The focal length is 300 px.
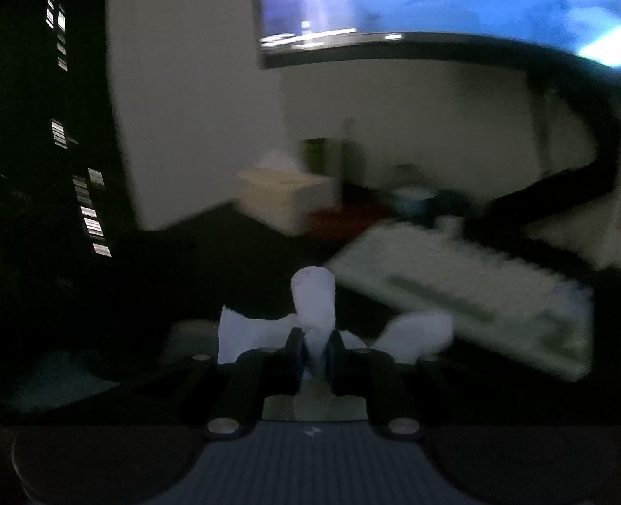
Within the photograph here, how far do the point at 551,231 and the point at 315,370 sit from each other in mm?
511

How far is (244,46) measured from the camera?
682 millimetres

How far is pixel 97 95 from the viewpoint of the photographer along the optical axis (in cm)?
86.8

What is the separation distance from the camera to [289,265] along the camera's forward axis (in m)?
0.40

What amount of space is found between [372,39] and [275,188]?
258 mm

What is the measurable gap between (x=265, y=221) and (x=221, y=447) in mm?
469

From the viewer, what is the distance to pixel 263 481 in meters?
0.04

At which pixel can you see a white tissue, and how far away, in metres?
(316,300), 0.133 metres

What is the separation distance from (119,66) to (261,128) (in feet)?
2.31

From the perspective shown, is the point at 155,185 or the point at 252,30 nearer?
the point at 252,30

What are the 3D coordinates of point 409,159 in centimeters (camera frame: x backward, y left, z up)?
(-57.8, -19.8, 18.7)

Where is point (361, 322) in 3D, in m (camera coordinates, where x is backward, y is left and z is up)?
(-0.307, -0.052, -0.070)

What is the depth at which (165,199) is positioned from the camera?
110.1 cm

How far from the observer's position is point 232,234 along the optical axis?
488 mm

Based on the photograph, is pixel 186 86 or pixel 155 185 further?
pixel 155 185

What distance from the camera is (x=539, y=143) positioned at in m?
0.38

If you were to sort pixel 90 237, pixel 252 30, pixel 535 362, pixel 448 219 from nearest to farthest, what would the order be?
1. pixel 535 362
2. pixel 448 219
3. pixel 252 30
4. pixel 90 237

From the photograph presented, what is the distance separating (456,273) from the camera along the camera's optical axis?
324mm
